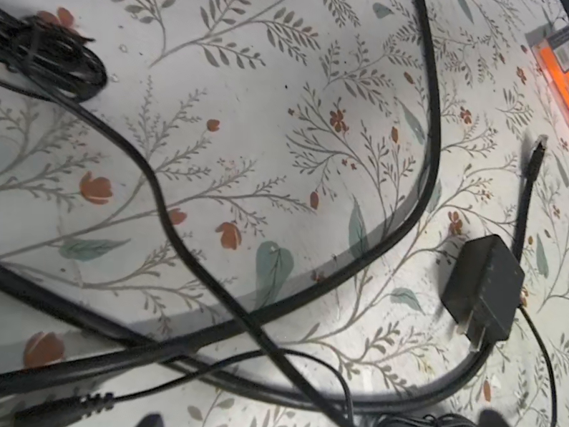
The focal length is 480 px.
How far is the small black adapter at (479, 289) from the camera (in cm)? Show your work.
Real size ≈ 4.3 cm
Opposite edges: (448, 280), (519, 302)
Size in the image = √((519 − 448)² + (302 − 280)²) = 74 px
Depth = focal length × real size ÷ size in the image = 480 × 4.3 ÷ 74 = 27.9 cm
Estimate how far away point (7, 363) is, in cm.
14.5
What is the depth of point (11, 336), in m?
0.15
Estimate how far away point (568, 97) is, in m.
0.50
